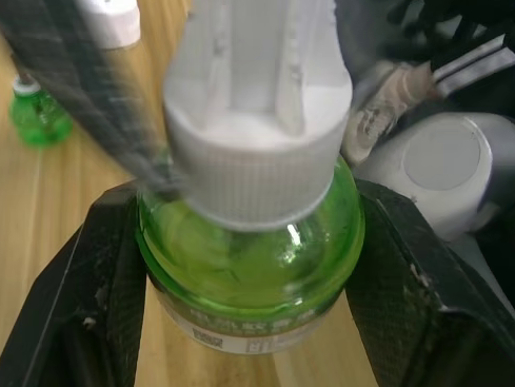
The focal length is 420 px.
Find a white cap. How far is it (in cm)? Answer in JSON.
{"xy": [257, 94], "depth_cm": 5.4}
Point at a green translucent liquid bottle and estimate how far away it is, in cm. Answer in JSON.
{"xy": [248, 293], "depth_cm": 6.5}
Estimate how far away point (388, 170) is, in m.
0.32
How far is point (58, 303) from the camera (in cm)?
5.9
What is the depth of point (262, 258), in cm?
6.4
